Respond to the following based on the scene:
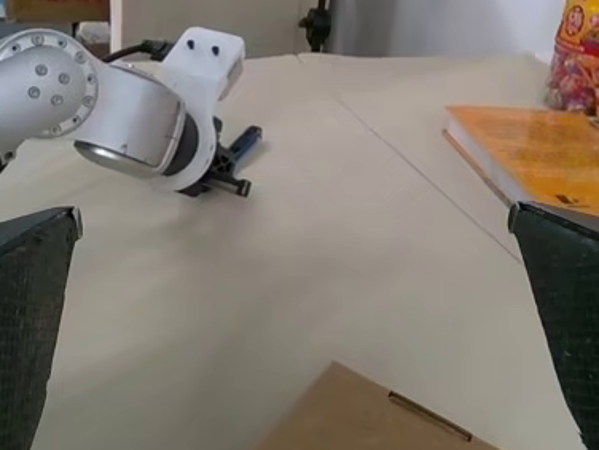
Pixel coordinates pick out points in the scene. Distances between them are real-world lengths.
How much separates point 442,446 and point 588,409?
18.0cm

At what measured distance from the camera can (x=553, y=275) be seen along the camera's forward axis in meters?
0.094

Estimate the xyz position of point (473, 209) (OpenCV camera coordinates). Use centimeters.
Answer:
(14.2, -1.4, 52.5)

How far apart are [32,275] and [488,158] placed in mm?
538

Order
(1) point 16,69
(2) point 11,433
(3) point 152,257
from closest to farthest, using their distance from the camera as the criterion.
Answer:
(2) point 11,433, (1) point 16,69, (3) point 152,257

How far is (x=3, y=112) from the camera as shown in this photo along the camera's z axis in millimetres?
301

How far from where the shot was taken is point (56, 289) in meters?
0.093

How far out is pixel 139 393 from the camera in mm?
316

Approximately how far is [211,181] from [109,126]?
157 mm

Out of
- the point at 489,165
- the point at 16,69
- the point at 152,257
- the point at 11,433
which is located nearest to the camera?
the point at 11,433

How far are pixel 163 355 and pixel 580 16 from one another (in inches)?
24.82

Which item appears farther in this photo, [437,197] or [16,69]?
[437,197]

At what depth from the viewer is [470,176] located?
57.9 cm

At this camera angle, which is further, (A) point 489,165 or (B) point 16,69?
(A) point 489,165

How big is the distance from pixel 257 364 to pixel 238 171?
221 millimetres

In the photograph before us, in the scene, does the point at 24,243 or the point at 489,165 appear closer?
the point at 24,243

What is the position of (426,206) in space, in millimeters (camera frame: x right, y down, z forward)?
(102, -16, 520)

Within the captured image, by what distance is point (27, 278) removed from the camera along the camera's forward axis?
0.081 metres

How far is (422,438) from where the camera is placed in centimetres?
25.7

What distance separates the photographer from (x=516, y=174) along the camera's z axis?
53.9 centimetres

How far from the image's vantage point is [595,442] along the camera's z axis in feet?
0.276

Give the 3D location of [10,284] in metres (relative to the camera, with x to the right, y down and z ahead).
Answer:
(-0.035, 0.007, 0.075)

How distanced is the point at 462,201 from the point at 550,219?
44.9cm
